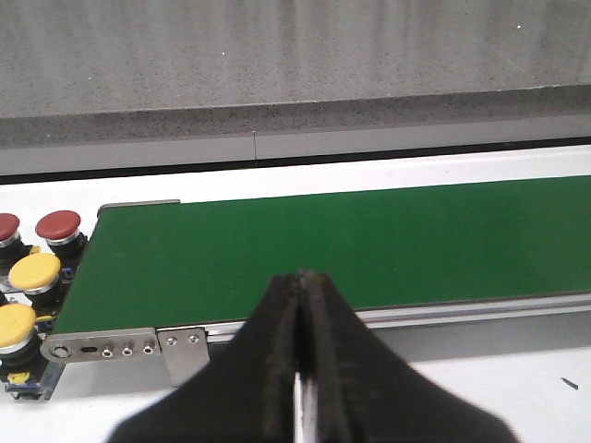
true distance the surface at (329, 371) to the surface at (428, 221): 36.4 centimeters
the surface at (548, 151) range from camera: 64.1 centimeters
depth to the surface at (379, 59): 67.2 centimeters
camera depth of the surface at (428, 221): 41.9 centimeters
